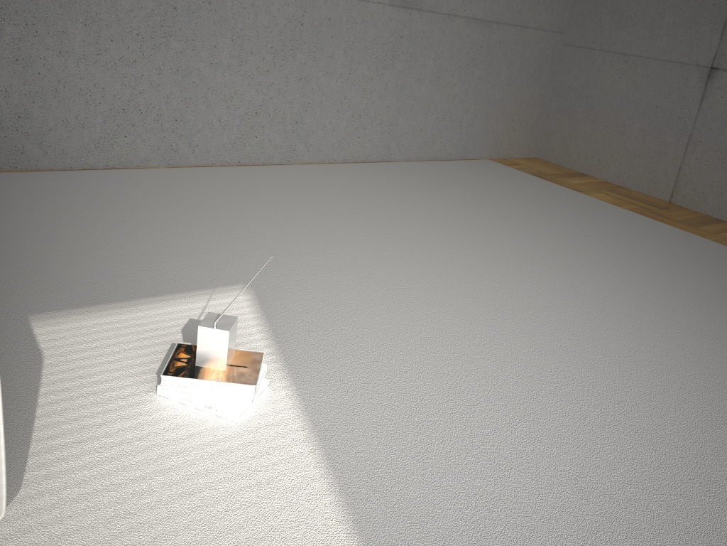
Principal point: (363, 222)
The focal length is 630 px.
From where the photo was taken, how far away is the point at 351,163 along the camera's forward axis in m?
4.86

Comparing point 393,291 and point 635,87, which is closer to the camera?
point 393,291

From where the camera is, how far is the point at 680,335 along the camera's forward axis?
2.71 m

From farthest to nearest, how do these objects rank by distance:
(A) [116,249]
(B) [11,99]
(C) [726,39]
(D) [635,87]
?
(D) [635,87], (C) [726,39], (B) [11,99], (A) [116,249]

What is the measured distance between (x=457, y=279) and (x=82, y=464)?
1853 millimetres

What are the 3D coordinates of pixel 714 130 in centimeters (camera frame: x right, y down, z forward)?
(271, -71, 485)

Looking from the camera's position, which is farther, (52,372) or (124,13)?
(124,13)

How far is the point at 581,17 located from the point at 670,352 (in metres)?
4.03

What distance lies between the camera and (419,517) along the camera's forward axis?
151 centimetres

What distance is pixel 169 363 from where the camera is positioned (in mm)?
1795

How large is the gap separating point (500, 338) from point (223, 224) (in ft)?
4.99

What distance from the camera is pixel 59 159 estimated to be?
3.63m

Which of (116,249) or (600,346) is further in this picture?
(116,249)

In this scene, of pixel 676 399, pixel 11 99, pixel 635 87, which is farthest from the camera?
pixel 635 87

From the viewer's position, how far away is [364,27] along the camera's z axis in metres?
4.53

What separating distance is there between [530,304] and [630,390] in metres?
0.66

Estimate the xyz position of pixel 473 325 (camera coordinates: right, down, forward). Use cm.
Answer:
(44, 41, 252)

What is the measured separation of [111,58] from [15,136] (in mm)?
680

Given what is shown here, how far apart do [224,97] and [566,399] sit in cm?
291

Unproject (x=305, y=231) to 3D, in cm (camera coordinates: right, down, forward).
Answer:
(-30, 5, 327)

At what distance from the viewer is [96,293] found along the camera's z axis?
232 centimetres

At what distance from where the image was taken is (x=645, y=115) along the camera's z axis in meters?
5.28

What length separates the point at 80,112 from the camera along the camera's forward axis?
3.61m
